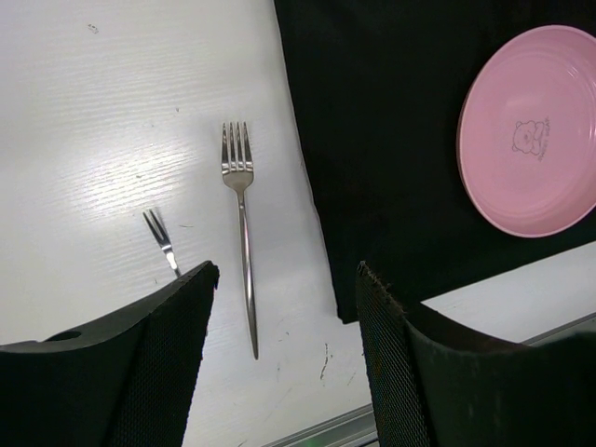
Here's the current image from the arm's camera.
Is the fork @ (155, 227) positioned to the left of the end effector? Yep
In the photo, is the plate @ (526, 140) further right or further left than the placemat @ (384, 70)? Right
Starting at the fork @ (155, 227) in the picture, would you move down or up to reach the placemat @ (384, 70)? Up
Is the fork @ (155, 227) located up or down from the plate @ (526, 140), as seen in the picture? Down
